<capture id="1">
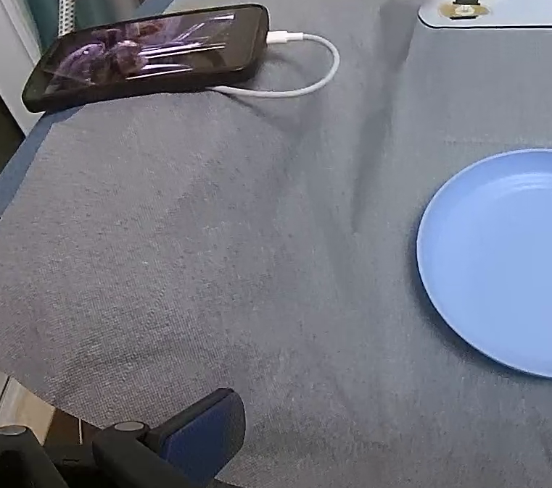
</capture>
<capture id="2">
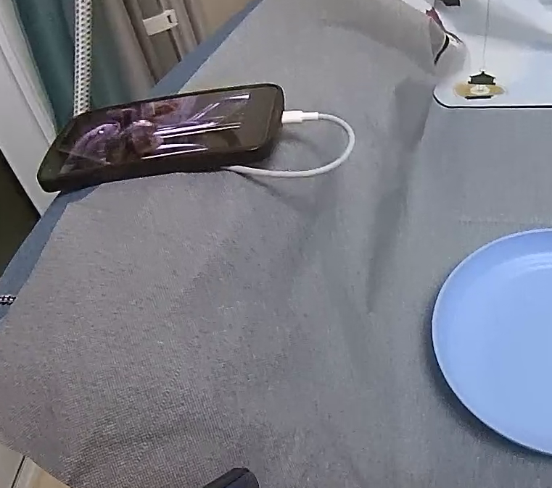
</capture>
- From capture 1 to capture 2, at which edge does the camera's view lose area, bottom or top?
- bottom
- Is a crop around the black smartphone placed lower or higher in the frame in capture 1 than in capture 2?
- higher
